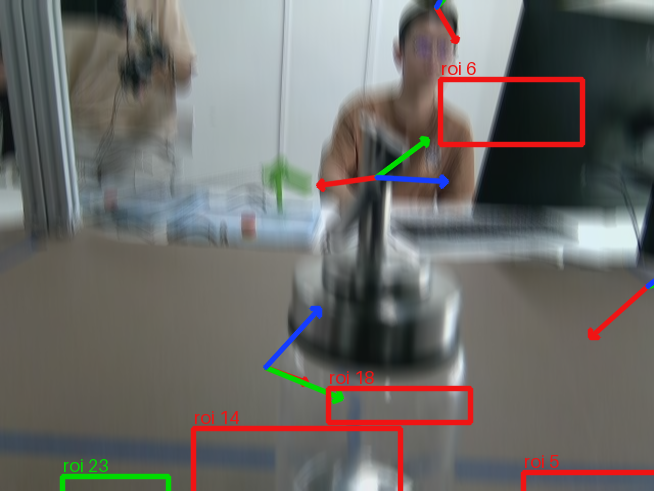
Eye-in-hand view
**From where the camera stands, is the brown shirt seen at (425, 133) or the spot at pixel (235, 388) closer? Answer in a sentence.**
Out of the brown shirt seen at (425, 133) and the spot at pixel (235, 388), closest to the camera is the spot at pixel (235, 388).

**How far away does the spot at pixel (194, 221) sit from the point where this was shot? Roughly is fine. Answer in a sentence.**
The camera is separated from the spot at pixel (194, 221) by 1.0m.

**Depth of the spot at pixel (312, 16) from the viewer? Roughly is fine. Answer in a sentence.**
The range from the camera to the spot at pixel (312, 16) is 2.3m.

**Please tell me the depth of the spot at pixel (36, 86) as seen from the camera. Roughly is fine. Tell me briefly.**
The depth of the spot at pixel (36, 86) is 0.6m.

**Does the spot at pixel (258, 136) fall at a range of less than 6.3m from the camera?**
Yep.

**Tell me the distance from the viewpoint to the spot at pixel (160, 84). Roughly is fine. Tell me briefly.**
The depth at the spot at pixel (160, 84) is 1.7m.

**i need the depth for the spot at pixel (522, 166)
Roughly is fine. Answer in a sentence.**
The z-distance from the camera to the spot at pixel (522, 166) is 0.7m.

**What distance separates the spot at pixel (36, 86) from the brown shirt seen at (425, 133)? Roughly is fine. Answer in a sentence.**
Taking depth into account, the spot at pixel (36, 86) and the brown shirt seen at (425, 133) are 1.2m apart.

